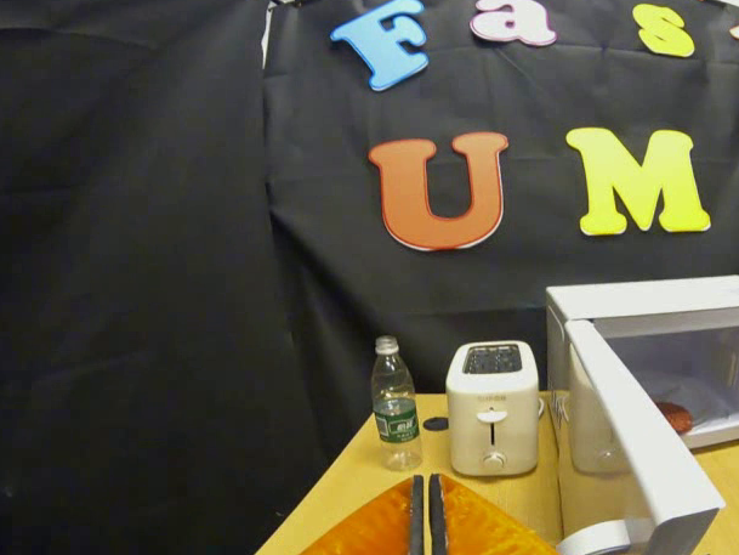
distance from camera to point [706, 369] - 429 millimeters
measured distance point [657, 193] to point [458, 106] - 509 millimeters
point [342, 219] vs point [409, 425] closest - point [409, 425]
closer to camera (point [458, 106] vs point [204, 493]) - point [204, 493]
